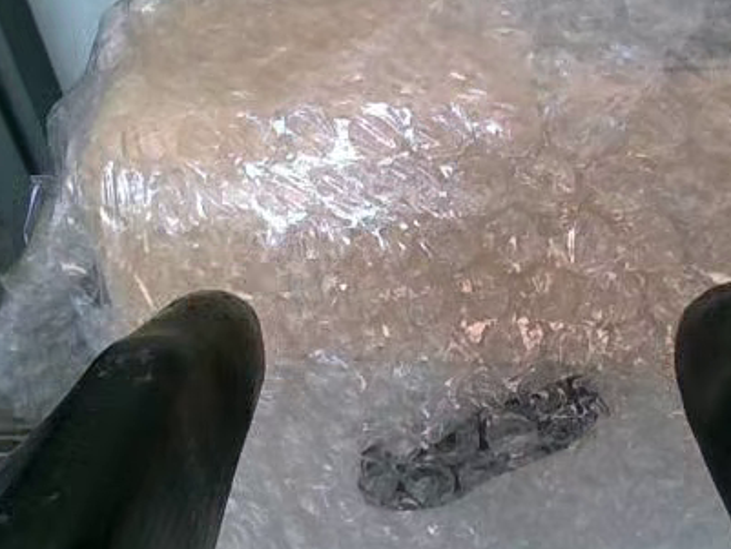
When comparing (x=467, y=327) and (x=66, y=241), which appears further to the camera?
(x=66, y=241)

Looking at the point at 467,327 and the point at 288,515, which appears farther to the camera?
the point at 288,515

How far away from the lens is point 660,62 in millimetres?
119

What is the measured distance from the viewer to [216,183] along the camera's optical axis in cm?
14.2

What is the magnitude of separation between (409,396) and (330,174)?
47 millimetres

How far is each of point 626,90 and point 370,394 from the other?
7.5 centimetres

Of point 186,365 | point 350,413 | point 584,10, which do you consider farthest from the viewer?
point 350,413

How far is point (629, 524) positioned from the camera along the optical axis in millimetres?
153

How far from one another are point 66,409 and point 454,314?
80 mm

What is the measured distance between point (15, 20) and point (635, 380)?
70.9cm

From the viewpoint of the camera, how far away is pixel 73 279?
16.7 cm

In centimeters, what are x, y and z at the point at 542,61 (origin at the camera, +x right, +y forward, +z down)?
(3.0, 12.4, -3.6)

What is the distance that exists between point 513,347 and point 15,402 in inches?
5.44

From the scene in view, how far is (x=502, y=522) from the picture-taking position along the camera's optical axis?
16.0 cm

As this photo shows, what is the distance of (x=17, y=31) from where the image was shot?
0.695 meters

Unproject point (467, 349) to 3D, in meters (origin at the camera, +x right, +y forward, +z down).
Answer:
(0.020, 0.140, 0.014)

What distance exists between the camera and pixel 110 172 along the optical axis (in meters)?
0.150

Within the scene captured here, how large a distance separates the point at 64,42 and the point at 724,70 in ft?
2.386

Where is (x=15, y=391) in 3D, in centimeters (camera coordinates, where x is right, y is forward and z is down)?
(-9.1, 19.9, 3.0)

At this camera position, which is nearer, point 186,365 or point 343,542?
point 186,365

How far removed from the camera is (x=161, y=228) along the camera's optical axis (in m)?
0.149

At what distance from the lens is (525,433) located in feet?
0.480

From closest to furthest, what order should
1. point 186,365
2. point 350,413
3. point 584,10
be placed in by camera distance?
point 186,365, point 584,10, point 350,413
